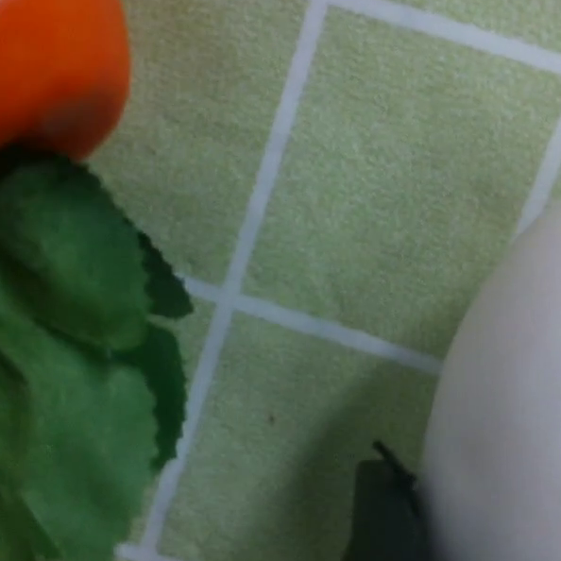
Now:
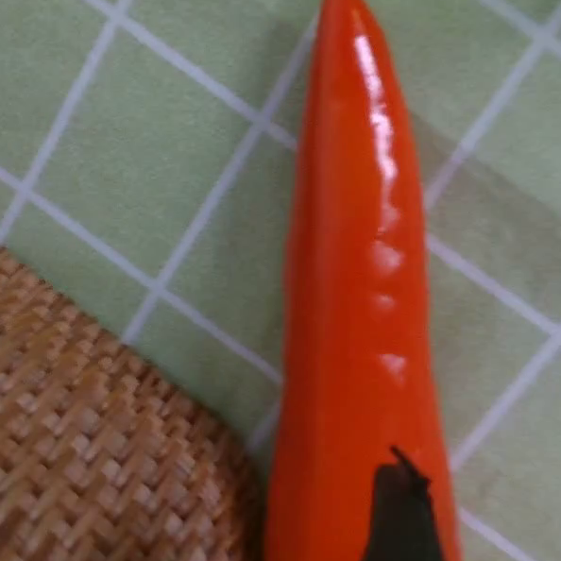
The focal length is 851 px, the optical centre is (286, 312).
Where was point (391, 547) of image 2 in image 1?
on the gripper
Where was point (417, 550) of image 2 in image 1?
on the gripper
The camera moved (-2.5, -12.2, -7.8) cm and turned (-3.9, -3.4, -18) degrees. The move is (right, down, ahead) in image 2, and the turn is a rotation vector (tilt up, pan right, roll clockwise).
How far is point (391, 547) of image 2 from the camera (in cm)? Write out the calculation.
Match in image 1: it moves with the camera, so can't triangulate
Depth by eye ≈ 9.4 cm
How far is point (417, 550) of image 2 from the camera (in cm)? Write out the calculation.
Match in image 1: it moves with the camera, so can't triangulate
Depth by eye ≈ 9.3 cm
